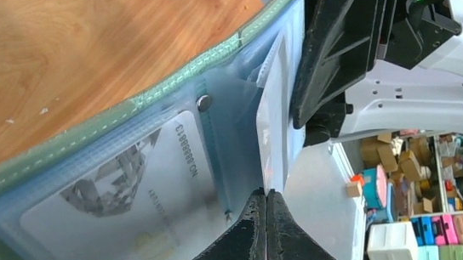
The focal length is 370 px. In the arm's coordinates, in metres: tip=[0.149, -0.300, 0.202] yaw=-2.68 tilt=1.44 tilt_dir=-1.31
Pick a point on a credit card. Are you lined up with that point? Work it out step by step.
Credit card: pixel (272, 121)
Spot straight below the gripper: (15, 243)
Gap right in the image ≈ -0.014 m, after correcting for the viewing angle (in raw pixels, the point is right of the landing spot)
Gap up in the image ≈ 0.025 m
Image right, in the arm's axes = (cos(yaw), sin(yaw)) = (cos(-2.68), sin(-2.68)) = (-0.895, -0.445)
Image up, in the arm's axes = (-sin(yaw), cos(yaw)) = (0.445, -0.895)
Move = gap right × image right + gap up × image up = -0.014 × (-0.895, -0.445) + 0.025 × (0.445, -0.895) = (0.024, -0.016) m
New position = tip + move = (0.149, -0.300) + (0.024, -0.016) = (0.173, -0.316) m
Length of the move = √(0.024² + (-0.016)²) = 0.029 m
Lined up (within 0.02 m)? 0.029 ≥ 0.02, so no
